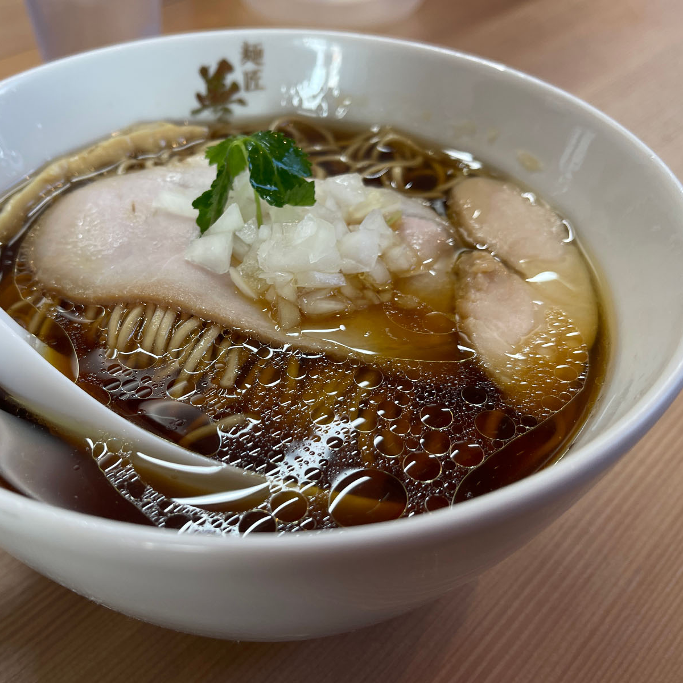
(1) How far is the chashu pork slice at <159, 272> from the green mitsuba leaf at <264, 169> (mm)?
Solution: around 34 mm
